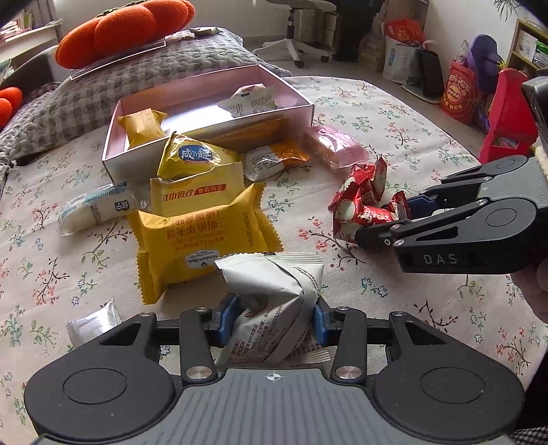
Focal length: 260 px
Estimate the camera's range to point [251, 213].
About 17.6 cm.

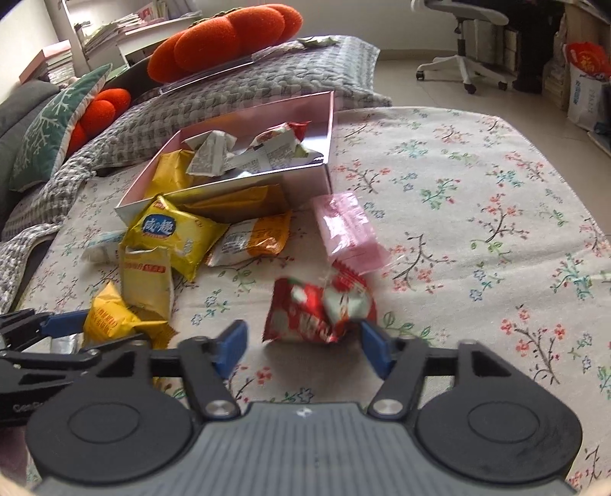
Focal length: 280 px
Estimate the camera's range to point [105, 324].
About 16.0 cm.

